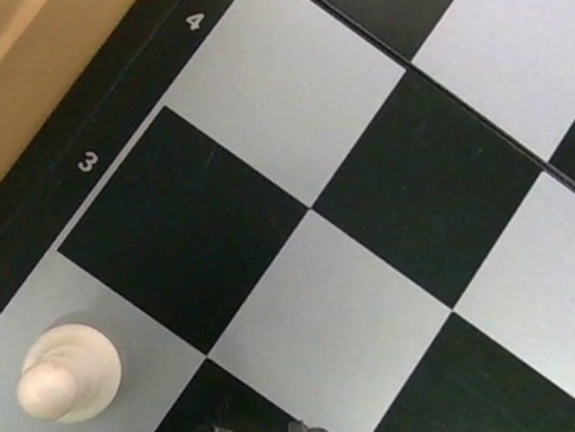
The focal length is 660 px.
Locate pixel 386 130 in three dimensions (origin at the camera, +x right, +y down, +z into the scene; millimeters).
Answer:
(18, -15, 121)

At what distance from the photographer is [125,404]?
110mm

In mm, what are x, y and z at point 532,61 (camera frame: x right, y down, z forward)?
(46, -29, 127)

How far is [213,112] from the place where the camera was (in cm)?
11.7

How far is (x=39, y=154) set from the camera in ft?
0.37

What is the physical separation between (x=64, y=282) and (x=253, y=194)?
3.6cm

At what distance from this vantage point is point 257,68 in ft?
0.39

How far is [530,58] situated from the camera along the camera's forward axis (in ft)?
0.42

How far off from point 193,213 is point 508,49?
0.07 metres

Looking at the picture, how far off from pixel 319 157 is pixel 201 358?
0.04 m

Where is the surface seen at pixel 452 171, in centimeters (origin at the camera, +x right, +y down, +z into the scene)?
(3.0, -0.8, 12.2)

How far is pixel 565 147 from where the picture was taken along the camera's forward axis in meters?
0.13

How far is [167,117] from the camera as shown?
4.58 inches

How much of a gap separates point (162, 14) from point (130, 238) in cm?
4.1

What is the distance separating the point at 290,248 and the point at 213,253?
1.4 cm

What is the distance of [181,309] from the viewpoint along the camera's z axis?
113 mm

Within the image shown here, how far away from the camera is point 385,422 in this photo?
4.58 inches

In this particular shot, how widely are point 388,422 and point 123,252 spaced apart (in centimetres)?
5.5
